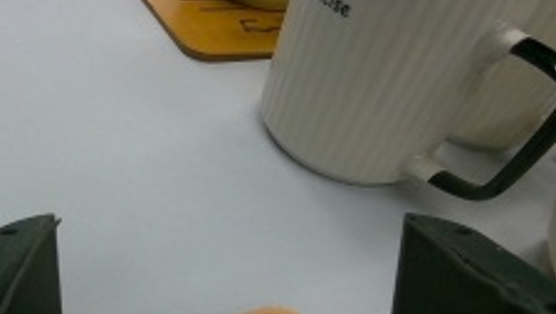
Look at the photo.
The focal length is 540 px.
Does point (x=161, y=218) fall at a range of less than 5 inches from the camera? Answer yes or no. no
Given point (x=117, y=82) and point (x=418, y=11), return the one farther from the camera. point (x=117, y=82)
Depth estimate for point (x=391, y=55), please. 8.3 inches
